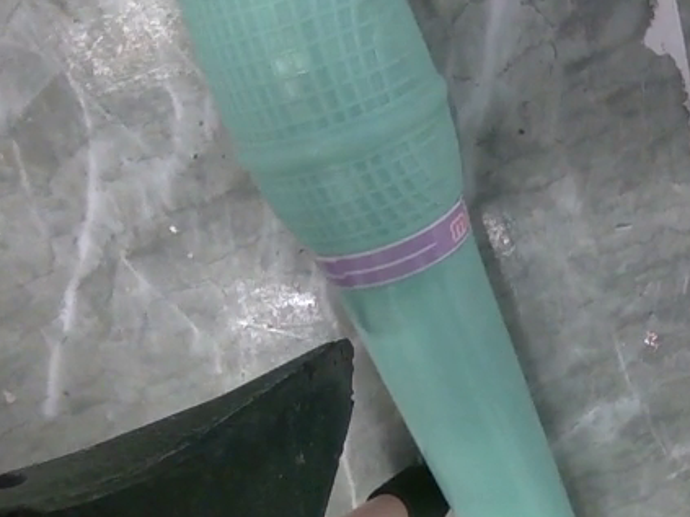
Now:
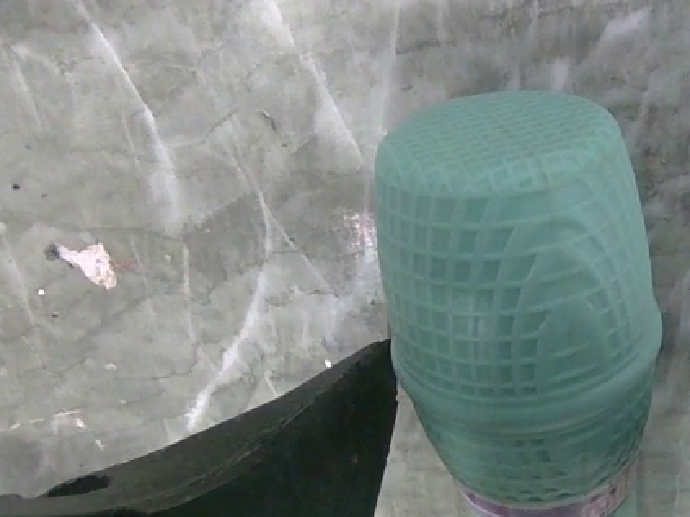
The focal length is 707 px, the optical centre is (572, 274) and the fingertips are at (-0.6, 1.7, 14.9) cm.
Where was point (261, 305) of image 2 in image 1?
[98, 184]
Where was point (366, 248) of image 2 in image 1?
[174, 104]
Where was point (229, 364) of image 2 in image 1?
[85, 253]
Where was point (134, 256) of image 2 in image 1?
out of view
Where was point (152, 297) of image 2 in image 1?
out of view
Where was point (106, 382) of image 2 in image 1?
out of view
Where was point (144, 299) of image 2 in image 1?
out of view
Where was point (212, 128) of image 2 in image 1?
[8, 18]
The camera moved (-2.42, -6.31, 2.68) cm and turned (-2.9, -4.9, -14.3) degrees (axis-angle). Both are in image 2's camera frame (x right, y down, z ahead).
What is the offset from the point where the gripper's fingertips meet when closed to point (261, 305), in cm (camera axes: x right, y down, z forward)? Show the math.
Same point in image 1: (98, 184)
Lens distortion: small
Corrected for the turn = (98, 184) rotated by (2.9, 4.9, 14.3) degrees = (215, 50)
Disparity in y = 50 - 305 = -255 px
Pixels from centre = 50 - 274 = -224 px
Depth = (focal length * move down - pixels from centre * move ahead) / disparity = (707 * (-6.31) - (-224) * 2.68) / (-255) = (-4461.17 - (-600.32)) / (-255) = -3860.85 / (-255) = 15.1 cm
Right of the camera = (x - centre x) * depth / focal length = (261 - 572) * 15.1 / 707 = -6.6 cm
Down from the camera = (y - centre y) * depth / focal length = (305 - 274) * 15.1 / 707 = 0.7 cm
Offset = (right, down, depth) - fingertips = (-6.6, 0.7, 15.1) - (-0.6, 1.7, 14.9) = (-6.0, -1.0, 0.2) cm
Between the fingers? no
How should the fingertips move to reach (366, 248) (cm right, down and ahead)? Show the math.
Same point in image 1: (174, 104)
Lens distortion: small
Corrected for the turn = (174, 104) rotated by (2.9, 4.9, 14.3) degrees = (300, -10)
Disparity in y = -10 - 248 = -258 px
Pixels from centre = -10 - 274 = -284 px
Depth = (focal length * move down - pixels from centre * move ahead) / disparity = (707 * (-6.31) - (-284) * 2.68) / (-258) = (-4461.17 - (-761.12)) / (-258) = -3700.05 / (-258) = 14.3 cm
Right of the camera = (x - centre x) * depth / focal length = (366 - 572) * 14.3 / 707 = -4.2 cm
Down from the camera = (y - centre y) * depth / focal length = (248 - 274) * 14.3 / 707 = -0.5 cm
Offset = (right, down, depth) - fingertips = (-4.2, -0.5, 14.3) - (-0.6, 1.7, 14.9) = (-3.6, -2.2, -0.6) cm
Between the fingers? no
